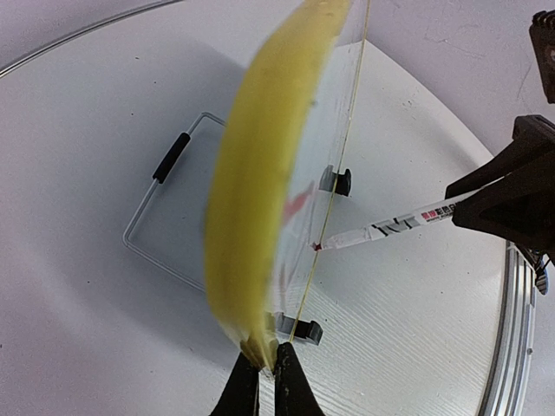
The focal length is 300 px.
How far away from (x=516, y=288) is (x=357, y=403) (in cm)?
35.0

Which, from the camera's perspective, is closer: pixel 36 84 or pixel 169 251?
pixel 169 251

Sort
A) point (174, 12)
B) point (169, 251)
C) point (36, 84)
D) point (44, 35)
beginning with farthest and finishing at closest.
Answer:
point (174, 12)
point (44, 35)
point (36, 84)
point (169, 251)

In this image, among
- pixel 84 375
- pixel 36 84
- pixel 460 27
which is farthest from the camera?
pixel 460 27

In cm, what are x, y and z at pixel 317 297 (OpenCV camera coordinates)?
(4.1, 8.2, 24.4)

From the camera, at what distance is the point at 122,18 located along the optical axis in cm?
34.5

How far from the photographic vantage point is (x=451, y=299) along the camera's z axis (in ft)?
0.975

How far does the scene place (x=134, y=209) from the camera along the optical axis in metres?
0.226

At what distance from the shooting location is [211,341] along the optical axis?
198 mm

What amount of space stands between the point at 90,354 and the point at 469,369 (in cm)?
38.9

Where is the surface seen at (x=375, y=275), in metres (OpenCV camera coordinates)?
(0.105, 0.072, 0.276)

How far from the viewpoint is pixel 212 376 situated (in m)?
0.185

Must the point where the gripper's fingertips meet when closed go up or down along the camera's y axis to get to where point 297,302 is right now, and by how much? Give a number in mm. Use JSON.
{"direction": "down", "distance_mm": 30}

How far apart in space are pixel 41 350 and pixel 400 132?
50.3 centimetres

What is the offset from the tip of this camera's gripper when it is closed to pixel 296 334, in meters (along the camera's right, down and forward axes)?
(0.020, 0.052, 0.122)

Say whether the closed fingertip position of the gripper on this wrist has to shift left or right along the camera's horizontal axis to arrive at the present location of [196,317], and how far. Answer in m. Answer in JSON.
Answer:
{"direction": "left", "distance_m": 0.055}

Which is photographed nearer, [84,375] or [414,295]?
[84,375]

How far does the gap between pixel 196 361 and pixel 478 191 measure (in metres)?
0.218

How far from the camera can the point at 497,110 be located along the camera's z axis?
0.509 m

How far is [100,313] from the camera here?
179mm

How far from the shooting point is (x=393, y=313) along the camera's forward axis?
0.859ft

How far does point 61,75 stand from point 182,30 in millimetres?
186

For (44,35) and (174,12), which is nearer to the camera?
(44,35)

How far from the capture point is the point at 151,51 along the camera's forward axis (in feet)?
1.059

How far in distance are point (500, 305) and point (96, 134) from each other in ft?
1.834

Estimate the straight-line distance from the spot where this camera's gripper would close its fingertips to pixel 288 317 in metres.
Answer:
0.137

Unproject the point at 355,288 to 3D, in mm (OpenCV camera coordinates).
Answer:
(80, 80, 261)
